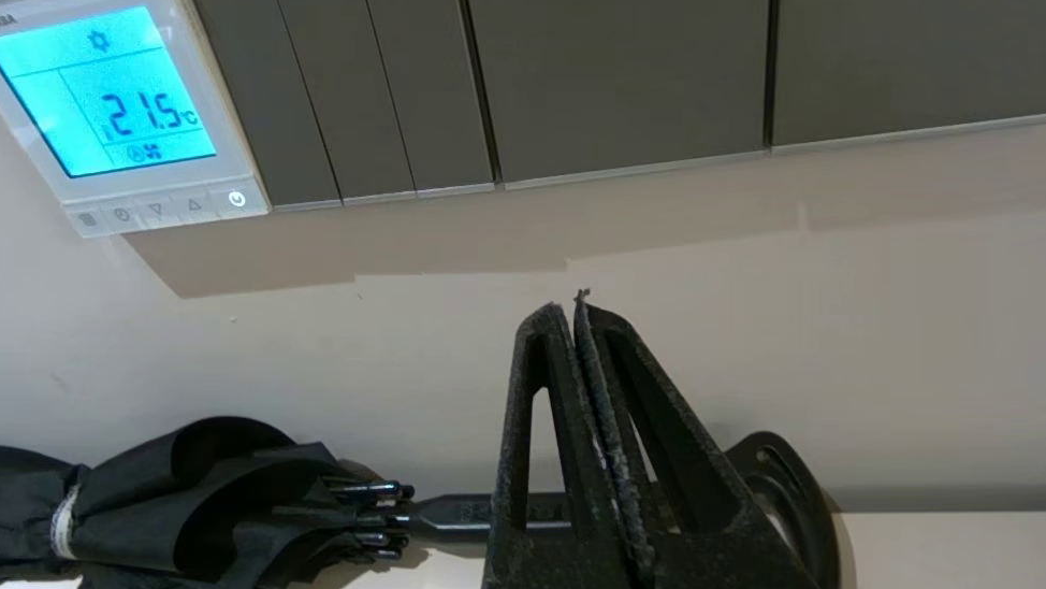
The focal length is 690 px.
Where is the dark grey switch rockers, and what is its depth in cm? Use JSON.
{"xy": [393, 80], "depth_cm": 21.6}
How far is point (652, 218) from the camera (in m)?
0.251
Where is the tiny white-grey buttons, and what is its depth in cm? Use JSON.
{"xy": [156, 210], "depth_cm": 26.2}
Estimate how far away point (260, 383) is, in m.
0.344
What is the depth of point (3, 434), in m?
0.404
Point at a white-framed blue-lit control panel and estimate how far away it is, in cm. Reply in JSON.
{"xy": [101, 99], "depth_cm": 23.5}
